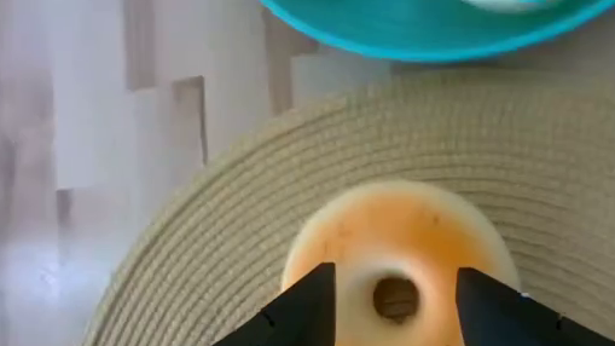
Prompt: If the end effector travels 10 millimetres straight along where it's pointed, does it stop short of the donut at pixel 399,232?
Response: yes

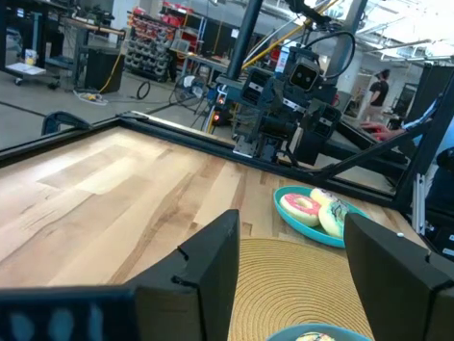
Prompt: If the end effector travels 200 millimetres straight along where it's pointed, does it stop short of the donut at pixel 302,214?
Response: yes

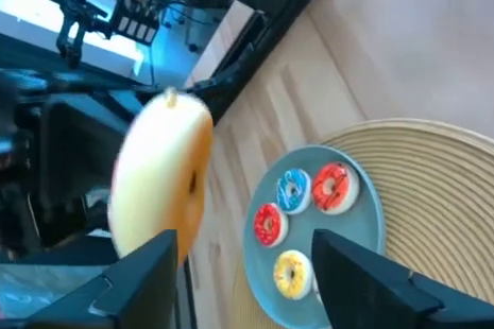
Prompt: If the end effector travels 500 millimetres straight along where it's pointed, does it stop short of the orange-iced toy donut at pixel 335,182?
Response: no

